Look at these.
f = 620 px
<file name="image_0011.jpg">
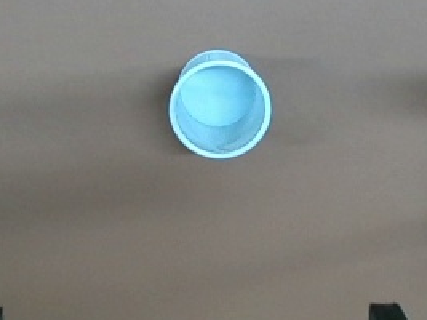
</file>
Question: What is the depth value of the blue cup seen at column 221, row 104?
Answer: Close to 63.3 centimeters.

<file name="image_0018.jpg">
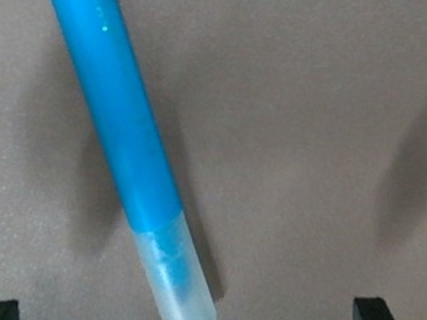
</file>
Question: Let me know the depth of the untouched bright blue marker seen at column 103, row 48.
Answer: Roughly 14.8 centimeters from the viewpoint.

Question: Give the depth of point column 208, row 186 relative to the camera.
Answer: Around 17.5 centimeters.

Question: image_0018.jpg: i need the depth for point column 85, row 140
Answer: The depth is 17.0 centimeters.

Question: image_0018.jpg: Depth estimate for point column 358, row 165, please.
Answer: Roughly 17.2 centimeters.

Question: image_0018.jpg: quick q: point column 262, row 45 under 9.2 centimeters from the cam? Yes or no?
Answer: No

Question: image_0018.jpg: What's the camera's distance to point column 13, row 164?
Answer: Roughly 17.2 centimeters.

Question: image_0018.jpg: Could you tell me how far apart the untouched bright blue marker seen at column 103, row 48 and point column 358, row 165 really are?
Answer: roughly 7.7 centimeters

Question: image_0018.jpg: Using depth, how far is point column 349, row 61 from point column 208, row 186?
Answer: 5.2 centimeters

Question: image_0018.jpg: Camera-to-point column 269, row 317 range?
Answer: I'd estimate 18.8 centimeters.

